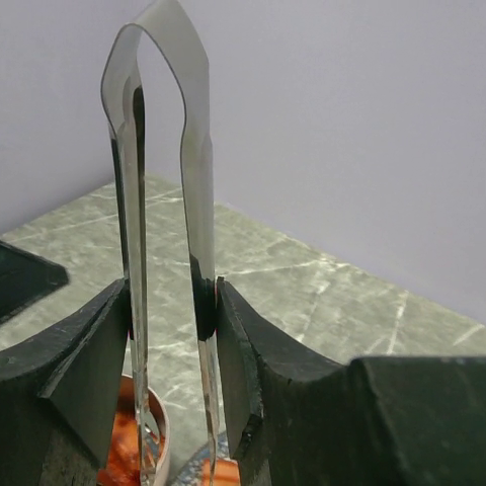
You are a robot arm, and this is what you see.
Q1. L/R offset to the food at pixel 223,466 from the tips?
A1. Right 3.9 centimetres

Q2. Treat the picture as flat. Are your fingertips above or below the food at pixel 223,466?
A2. Above

